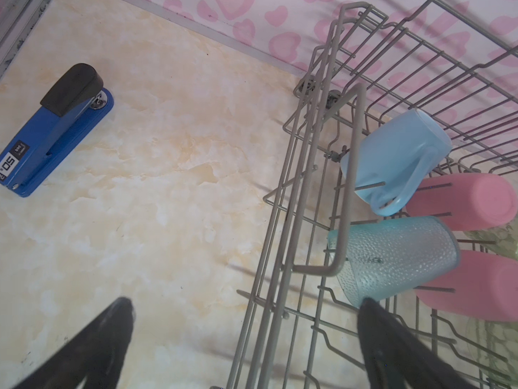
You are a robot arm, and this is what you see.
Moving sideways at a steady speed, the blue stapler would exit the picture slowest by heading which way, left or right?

Right.

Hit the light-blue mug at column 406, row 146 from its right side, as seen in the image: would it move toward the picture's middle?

Yes.

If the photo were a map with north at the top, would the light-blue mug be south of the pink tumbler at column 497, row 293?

No.

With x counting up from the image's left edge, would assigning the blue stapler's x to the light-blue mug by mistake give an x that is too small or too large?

Too small.

